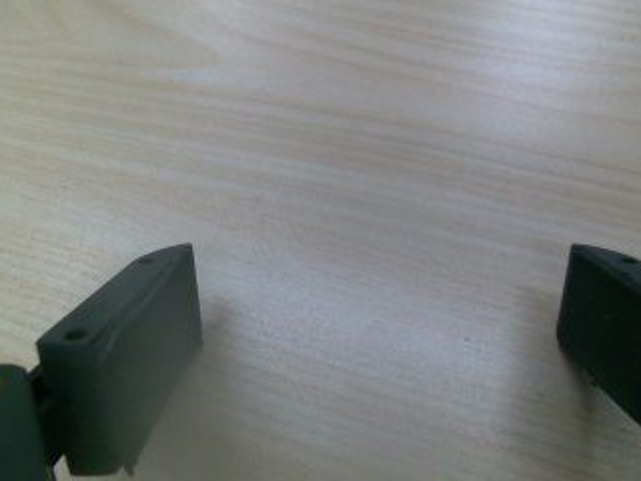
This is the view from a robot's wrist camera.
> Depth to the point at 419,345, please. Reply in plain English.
The point at 419,345 lies at roughly 10.2cm from the camera.
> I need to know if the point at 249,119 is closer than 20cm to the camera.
Yep
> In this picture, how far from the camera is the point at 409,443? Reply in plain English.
Seen from the camera, the point at 409,443 lies at a depth of 9.2cm.
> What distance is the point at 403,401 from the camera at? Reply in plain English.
The point at 403,401 has a depth from the camera of 9.6cm.
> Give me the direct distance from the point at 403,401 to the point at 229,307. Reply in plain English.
From the point at 403,401 to the point at 229,307 it is 4.7cm.
